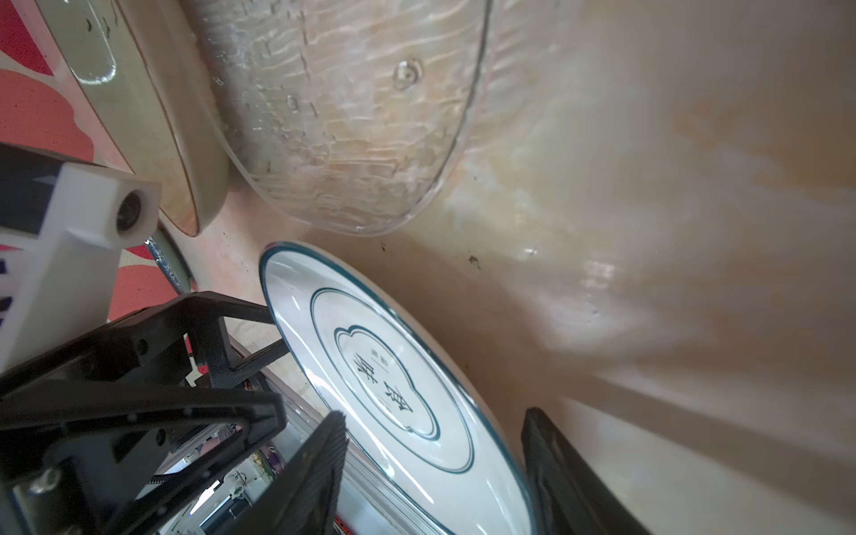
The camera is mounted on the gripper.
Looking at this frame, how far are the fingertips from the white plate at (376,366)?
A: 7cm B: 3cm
A
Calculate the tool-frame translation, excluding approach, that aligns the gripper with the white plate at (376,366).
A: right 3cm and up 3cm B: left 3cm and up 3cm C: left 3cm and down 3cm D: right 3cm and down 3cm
C
